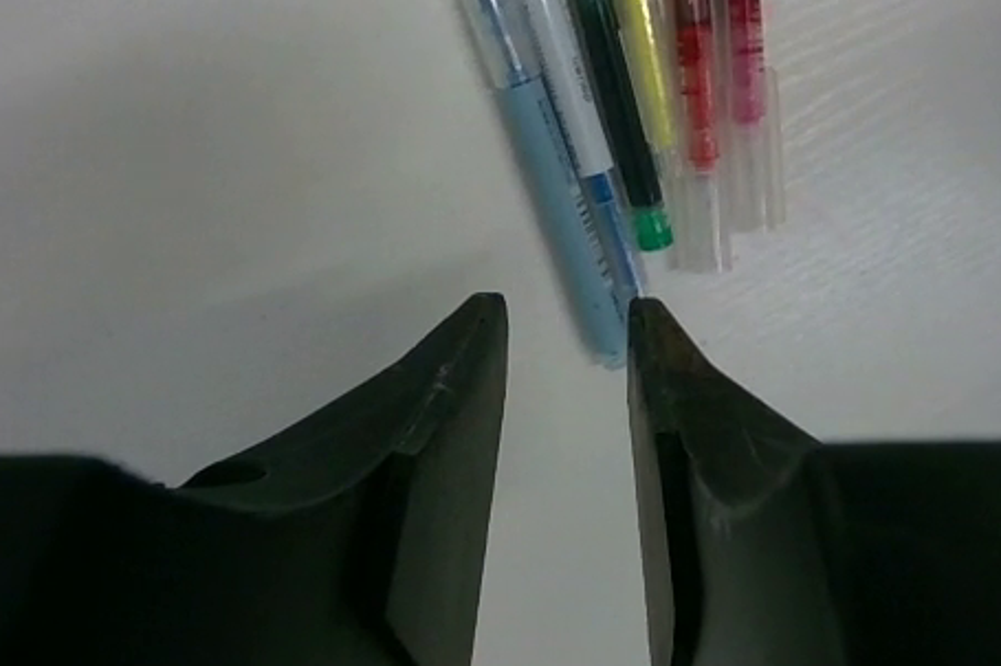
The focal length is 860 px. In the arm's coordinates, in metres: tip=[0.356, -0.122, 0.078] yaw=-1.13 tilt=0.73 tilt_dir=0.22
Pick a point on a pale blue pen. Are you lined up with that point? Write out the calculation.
Pale blue pen: at (548, 163)
Where the gripper would land, going straight down: (517, 228)
Offset right in the image: about 0.007 m
Offset up in the image: about 0.018 m
Image right, in the arm's axes = (cos(yaw), sin(yaw)) = (cos(-1.13), sin(-1.13)) = (0.427, -0.904)
Image up, in the arm's axes = (-sin(yaw), cos(yaw)) = (0.904, 0.427)
Move = offset right * image right + offset up * image up = 0.007 * (0.427, -0.904) + 0.018 * (0.904, 0.427) = (0.019, 0.001) m
Goal = tip + move = (0.356, -0.122) + (0.019, 0.001) = (0.375, -0.121) m
Length of the move = sqrt(0.019^2 + 0.001^2) = 0.019 m
Lined up (within 0.02 m)? 0.019 < 0.02, so yes
